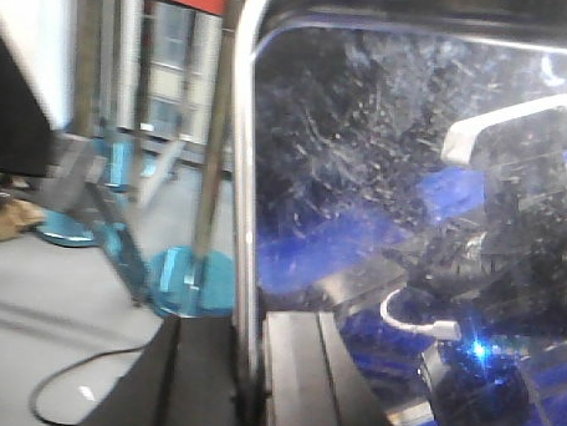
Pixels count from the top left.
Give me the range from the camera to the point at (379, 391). 0.187 metres
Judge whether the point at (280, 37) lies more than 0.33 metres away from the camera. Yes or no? no
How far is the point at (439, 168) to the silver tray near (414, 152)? 0.010 metres
